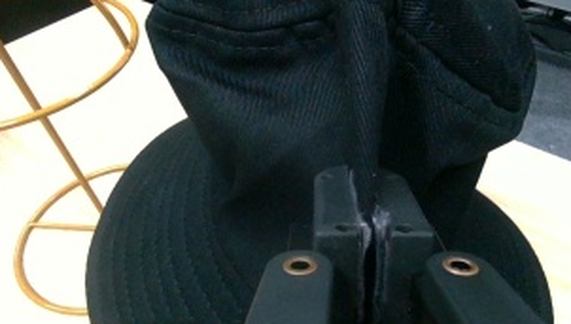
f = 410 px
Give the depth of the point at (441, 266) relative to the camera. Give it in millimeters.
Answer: About 70 mm.
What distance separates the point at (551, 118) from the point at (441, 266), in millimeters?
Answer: About 1582 mm.
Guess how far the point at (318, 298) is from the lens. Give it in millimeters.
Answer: About 63 mm.
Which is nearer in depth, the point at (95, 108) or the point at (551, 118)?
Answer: The point at (95, 108).
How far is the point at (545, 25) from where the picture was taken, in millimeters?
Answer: About 1812 mm.
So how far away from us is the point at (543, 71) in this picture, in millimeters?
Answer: About 1563 mm.
